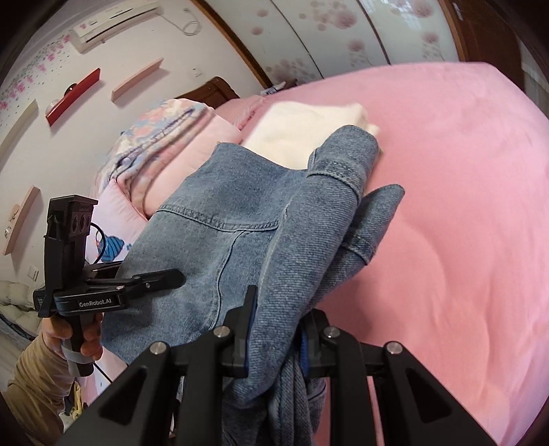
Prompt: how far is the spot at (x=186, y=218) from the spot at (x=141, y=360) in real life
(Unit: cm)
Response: 12.6

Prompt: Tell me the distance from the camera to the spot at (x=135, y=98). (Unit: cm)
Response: 104.8

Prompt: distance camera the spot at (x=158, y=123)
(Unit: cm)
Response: 73.7

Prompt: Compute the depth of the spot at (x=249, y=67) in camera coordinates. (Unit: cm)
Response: 171.8

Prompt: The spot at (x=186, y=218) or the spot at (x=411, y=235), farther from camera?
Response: spot at (x=411, y=235)

